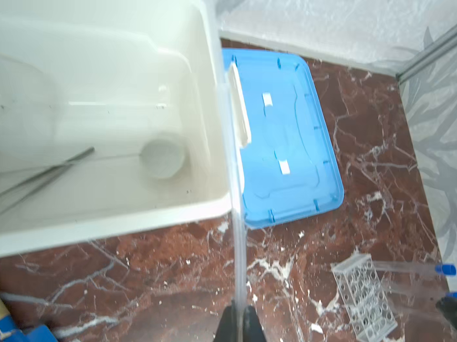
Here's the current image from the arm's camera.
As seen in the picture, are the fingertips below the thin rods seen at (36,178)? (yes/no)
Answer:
yes
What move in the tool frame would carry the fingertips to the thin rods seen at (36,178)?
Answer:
left 276 millimeters, down 29 millimeters and forward 220 millimeters
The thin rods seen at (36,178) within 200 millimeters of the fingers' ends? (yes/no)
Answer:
no
